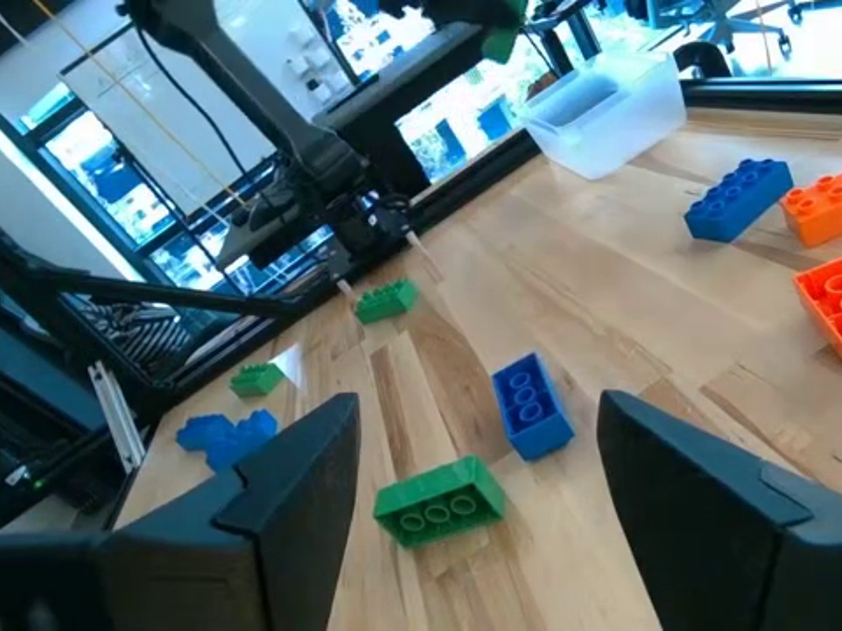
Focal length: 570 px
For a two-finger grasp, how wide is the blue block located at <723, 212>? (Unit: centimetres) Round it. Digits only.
3
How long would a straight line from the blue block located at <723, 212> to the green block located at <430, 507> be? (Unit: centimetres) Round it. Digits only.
27
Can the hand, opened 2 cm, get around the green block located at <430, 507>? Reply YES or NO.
NO
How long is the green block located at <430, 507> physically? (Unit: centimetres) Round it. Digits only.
7
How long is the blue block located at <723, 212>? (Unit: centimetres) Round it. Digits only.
7
